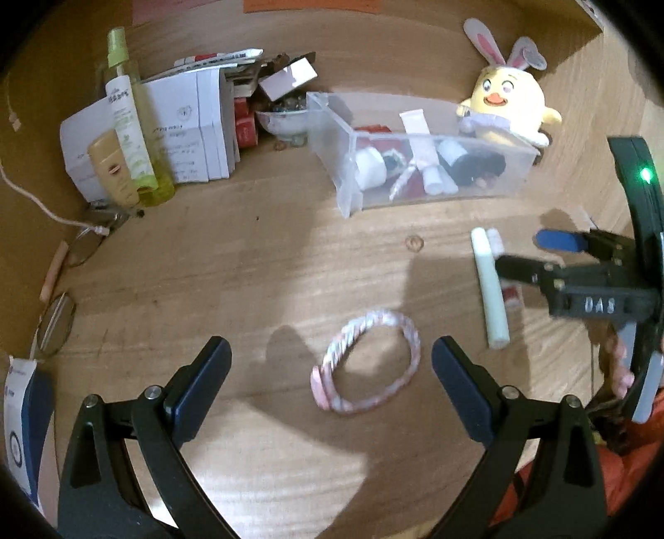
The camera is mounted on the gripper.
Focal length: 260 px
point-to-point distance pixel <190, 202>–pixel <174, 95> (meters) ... 0.122
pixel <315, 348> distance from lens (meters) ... 0.144
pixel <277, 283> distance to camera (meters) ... 0.174
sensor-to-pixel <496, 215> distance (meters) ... 0.236
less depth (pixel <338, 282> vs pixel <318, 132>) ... pixel <338, 282>
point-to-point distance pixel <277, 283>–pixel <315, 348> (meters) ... 0.055
